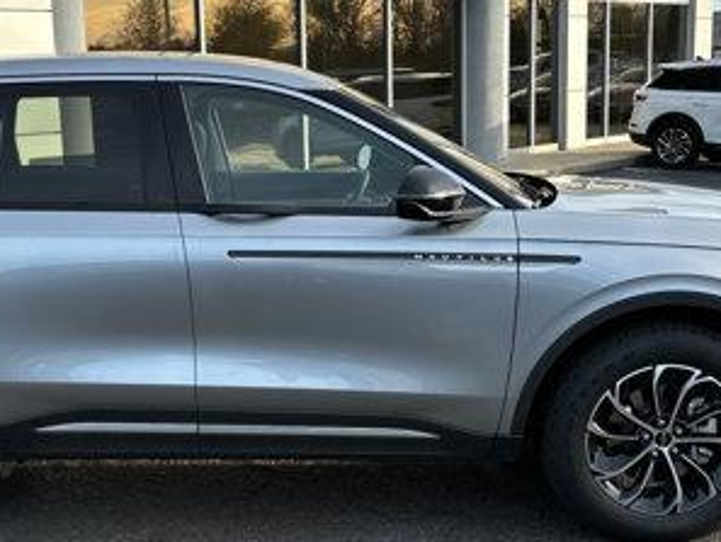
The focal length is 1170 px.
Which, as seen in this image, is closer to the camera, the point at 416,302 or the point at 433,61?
the point at 416,302

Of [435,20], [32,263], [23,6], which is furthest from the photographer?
[435,20]

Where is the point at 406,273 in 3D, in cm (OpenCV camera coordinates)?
(16, 1, 417)

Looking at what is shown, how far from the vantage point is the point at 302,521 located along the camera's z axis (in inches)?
180

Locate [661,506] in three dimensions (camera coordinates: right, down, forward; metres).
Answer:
(1.08, 0.85, 4.37)

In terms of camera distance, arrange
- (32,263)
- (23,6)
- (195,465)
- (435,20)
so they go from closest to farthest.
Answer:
(32,263), (195,465), (23,6), (435,20)

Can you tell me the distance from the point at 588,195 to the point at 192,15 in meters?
11.1

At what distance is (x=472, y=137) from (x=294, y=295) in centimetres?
1649

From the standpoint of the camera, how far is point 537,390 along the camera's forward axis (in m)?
4.31

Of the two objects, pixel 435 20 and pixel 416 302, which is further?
pixel 435 20

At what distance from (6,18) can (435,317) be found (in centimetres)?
920

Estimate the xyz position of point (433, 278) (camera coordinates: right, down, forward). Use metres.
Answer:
(0.25, 0.03, 4.18)

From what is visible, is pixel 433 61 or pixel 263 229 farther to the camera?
pixel 433 61

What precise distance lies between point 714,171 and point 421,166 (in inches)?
615

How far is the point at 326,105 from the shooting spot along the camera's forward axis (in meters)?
4.35

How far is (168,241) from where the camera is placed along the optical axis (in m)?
4.14

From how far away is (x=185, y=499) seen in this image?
479cm

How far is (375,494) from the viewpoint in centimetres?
486

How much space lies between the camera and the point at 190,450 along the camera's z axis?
168 inches

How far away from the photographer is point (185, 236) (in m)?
4.14

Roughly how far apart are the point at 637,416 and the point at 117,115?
7.11ft

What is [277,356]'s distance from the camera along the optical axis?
13.8 ft

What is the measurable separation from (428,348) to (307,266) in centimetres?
53
